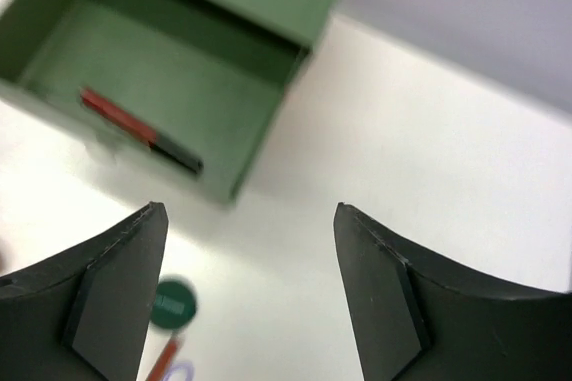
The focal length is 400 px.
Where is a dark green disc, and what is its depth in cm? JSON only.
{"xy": [175, 302], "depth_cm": 39.3}
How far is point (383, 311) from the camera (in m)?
0.091
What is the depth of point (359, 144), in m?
0.483
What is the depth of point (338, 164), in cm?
47.0
